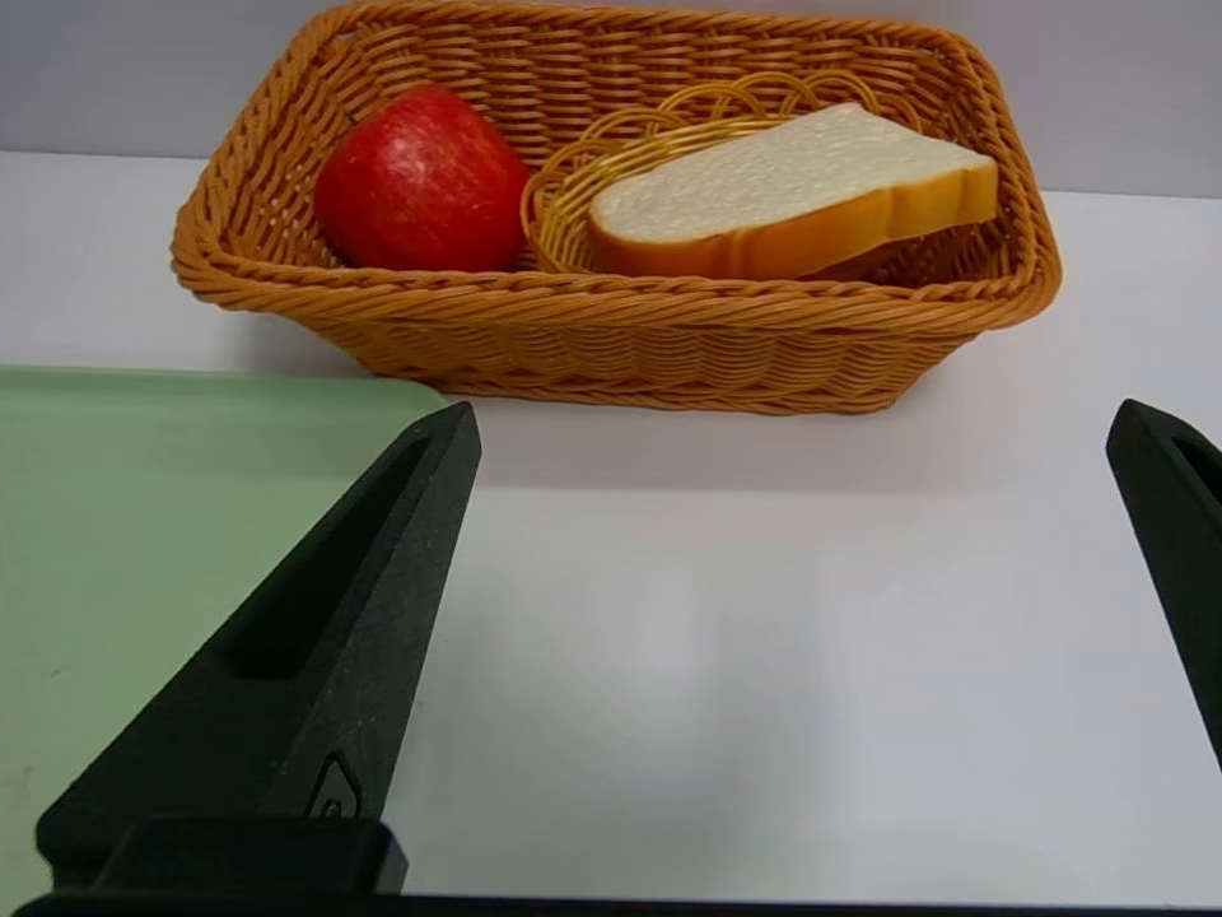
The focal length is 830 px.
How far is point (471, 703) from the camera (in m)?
0.267
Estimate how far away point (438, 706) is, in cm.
26.6
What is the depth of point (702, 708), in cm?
27.0
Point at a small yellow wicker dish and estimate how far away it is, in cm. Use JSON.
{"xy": [709, 112], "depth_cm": 38.9}
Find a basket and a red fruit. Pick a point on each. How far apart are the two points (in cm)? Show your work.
Basket: pixel (658, 341), depth ≈ 29.3 cm
Red fruit: pixel (421, 180), depth ≈ 29.7 cm
Offset across the image ≈ 10.4 cm
Depth offset = 29.7 − 29.3 = 0.4 cm
Straight-line distance = √(offset across the image² + depth offset²) = √(10.4² + 0.4²) = 10.4 cm
